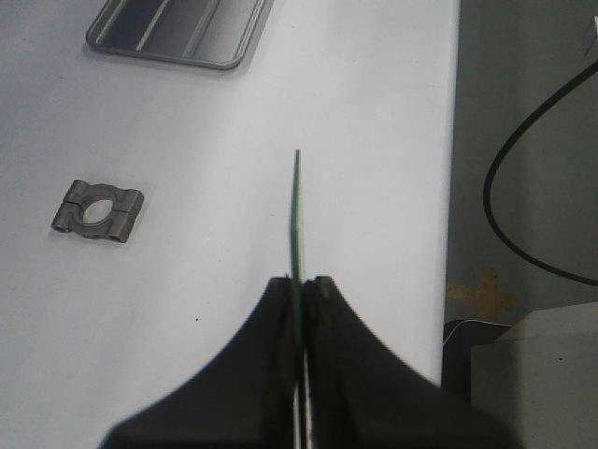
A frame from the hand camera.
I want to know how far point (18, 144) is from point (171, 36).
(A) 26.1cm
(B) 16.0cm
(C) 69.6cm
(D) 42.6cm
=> (B)
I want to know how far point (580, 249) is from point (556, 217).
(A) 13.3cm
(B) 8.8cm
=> (B)
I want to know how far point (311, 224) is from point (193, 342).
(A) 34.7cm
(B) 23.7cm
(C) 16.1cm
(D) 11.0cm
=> (D)
